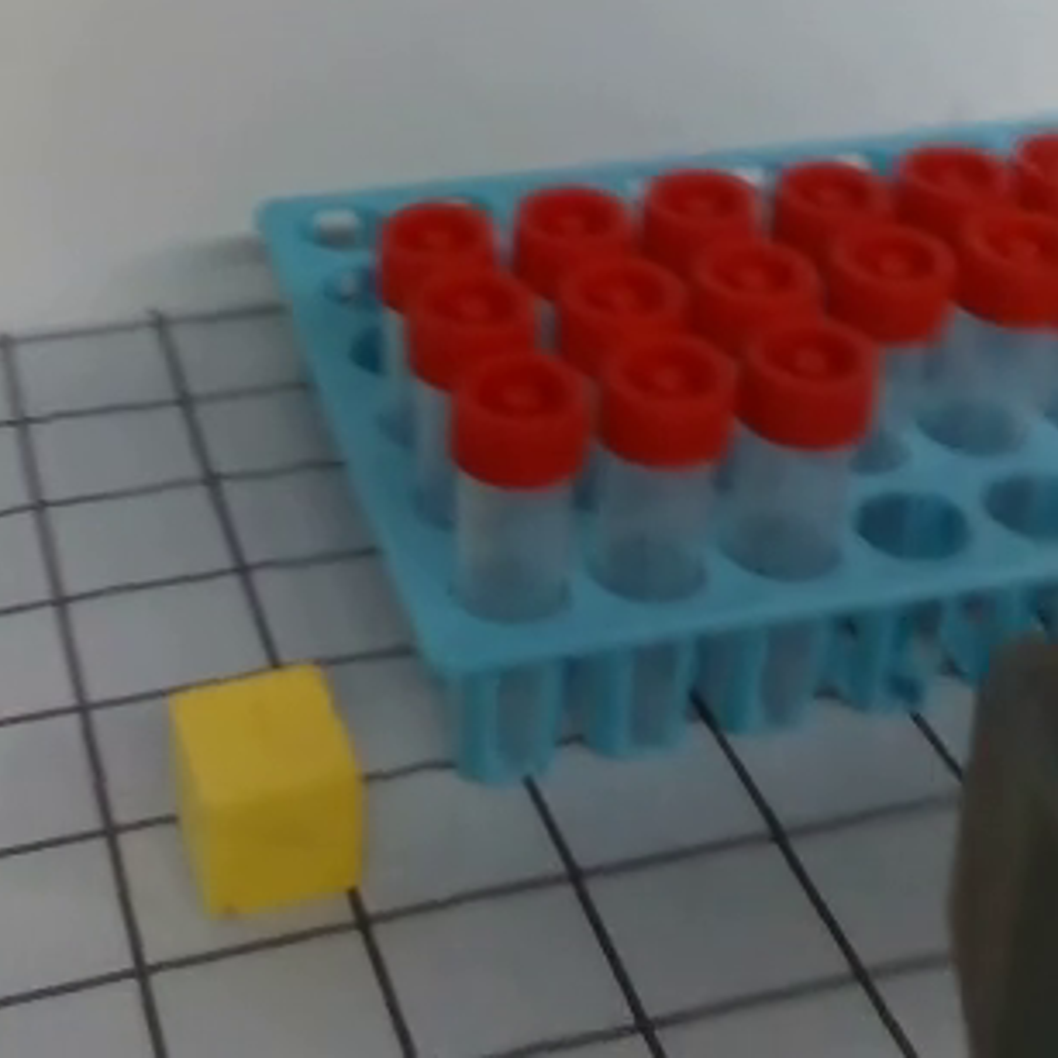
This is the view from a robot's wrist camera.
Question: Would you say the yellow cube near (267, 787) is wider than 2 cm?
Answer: Yes.

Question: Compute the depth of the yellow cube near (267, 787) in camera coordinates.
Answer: 46.0 cm.

